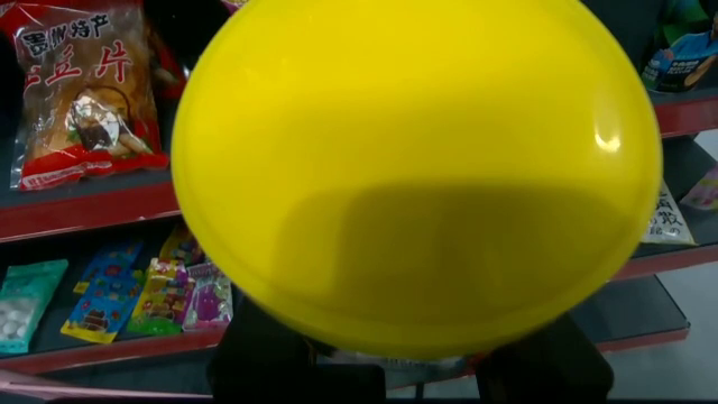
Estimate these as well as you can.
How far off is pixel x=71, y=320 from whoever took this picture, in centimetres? 74.1
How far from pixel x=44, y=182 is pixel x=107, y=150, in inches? 3.6
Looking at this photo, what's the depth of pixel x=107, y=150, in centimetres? 40.1
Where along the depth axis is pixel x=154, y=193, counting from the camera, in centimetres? 39.6
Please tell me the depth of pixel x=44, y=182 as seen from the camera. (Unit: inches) 16.3
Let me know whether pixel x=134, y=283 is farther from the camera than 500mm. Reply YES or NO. YES.
